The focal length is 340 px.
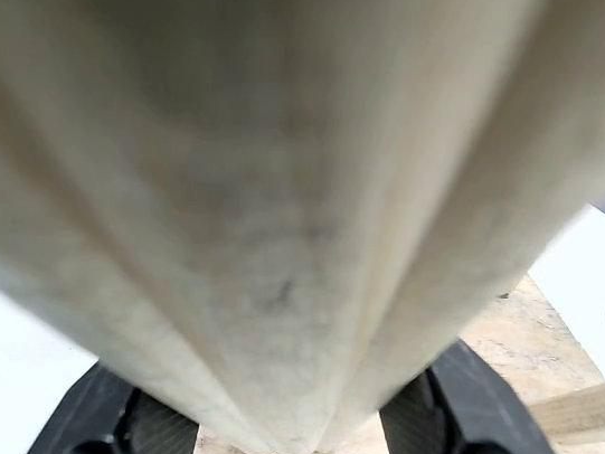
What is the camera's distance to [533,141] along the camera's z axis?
3.9 centimetres

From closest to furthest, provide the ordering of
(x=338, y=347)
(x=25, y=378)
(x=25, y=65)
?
(x=25, y=65) → (x=338, y=347) → (x=25, y=378)

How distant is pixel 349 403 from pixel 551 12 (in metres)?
0.064

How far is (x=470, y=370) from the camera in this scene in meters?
0.062

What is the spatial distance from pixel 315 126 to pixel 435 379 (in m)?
0.050

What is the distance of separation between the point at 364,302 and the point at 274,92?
0.030 metres

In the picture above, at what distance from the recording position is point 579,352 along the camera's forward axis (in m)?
0.175

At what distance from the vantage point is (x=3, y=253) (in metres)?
0.040

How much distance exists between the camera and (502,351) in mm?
163

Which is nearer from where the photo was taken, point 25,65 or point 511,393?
point 25,65

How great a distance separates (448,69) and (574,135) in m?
0.016

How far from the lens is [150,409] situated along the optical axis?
0.059 metres

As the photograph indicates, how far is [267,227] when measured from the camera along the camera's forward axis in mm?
41

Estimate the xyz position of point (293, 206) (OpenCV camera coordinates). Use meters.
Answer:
(-0.001, -0.002, 0.040)

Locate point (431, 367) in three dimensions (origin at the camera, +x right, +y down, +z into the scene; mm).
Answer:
(24, 26, 62)

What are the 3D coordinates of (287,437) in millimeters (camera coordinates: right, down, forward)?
(-3, 47, 71)

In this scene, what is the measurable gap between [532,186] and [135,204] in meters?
0.046

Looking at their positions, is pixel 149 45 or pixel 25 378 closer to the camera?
pixel 149 45

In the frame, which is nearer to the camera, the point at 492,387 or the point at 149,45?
the point at 149,45

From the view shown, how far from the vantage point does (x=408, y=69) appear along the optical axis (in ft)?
0.116

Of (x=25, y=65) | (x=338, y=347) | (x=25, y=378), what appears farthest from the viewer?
(x=25, y=378)

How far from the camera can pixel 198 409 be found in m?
0.064

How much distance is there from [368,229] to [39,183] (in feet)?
0.126
